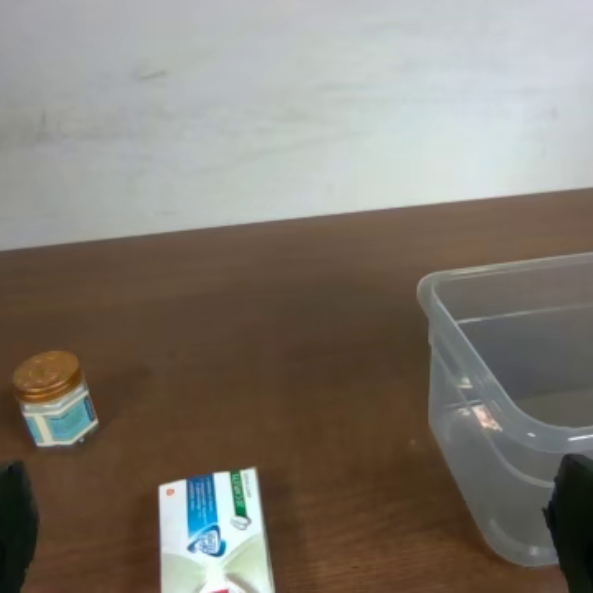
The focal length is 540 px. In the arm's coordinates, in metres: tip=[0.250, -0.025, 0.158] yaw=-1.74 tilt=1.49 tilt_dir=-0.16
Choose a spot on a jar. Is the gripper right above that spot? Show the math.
Jar: at (53, 396)
Where the gripper would land: below the picture
Gap right in the picture ≈ -0.152 m
Gap up in the picture ≈ 0.179 m
Picture right, in the arm's axes = (cos(yaw), sin(yaw)) = (cos(-1.74), sin(-1.74)) = (-0.168, -0.986)
Picture up, in the arm's axes = (-sin(yaw), cos(yaw)) = (0.986, -0.168)
Move = gap right × picture right + gap up × picture up = -0.152 × (-0.168, -0.986) + 0.179 × (0.986, -0.168) = (0.202, 0.120) m
Target = tip + move = (0.250, -0.025) + (0.202, 0.120) = (0.452, 0.095) m
Distance to move = √(0.202² + 0.120²) = 0.235 m
Lined up (within 0.02 m)? 0.235 ≥ 0.02, so no
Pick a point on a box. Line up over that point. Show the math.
Box: at (214, 534)
Where the gripper would land: below the picture
Gap right in the picture ≈ -0.045 m
Gap up in the picture ≈ 0.094 m
Picture right, in the arm's axes = (cos(yaw), sin(yaw)) = (cos(-1.74), sin(-1.74)) = (-0.168, -0.986)
Picture up, in the arm's axes = (-sin(yaw), cos(yaw)) = (0.986, -0.168)
Move = gap right × picture right + gap up × picture up = -0.045 × (-0.168, -0.986) + 0.094 × (0.986, -0.168) = (0.100, 0.029) m
Target = tip + move = (0.250, -0.025) + (0.100, 0.029) = (0.350, 0.004) m
Distance to move = √(0.100² + 0.029²) = 0.104 m
Already lined up (within 0.02 m)? 0.104 ≥ 0.02, so no
